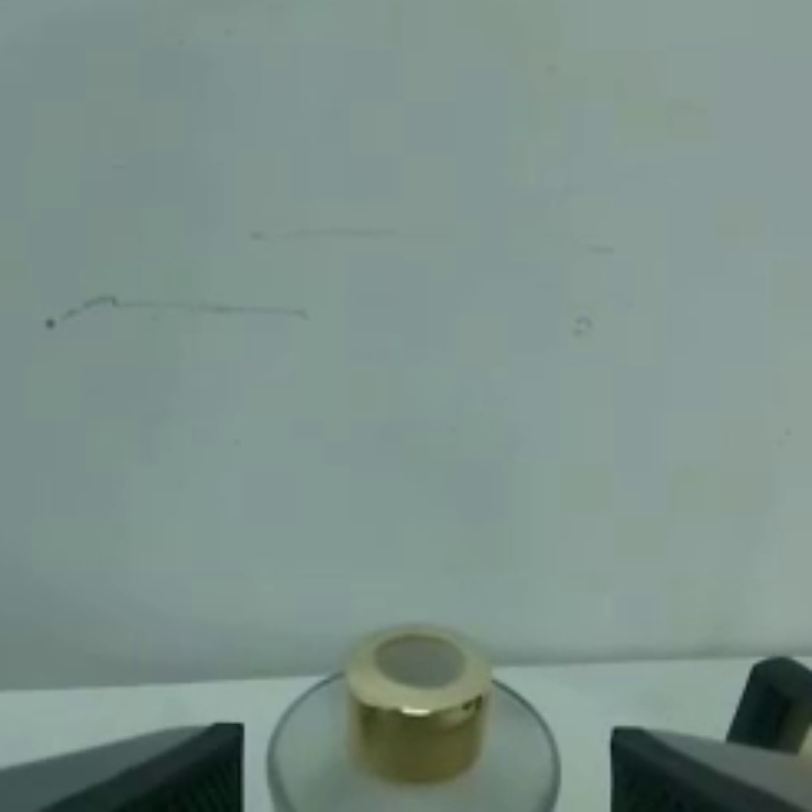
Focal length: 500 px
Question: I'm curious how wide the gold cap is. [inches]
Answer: 1

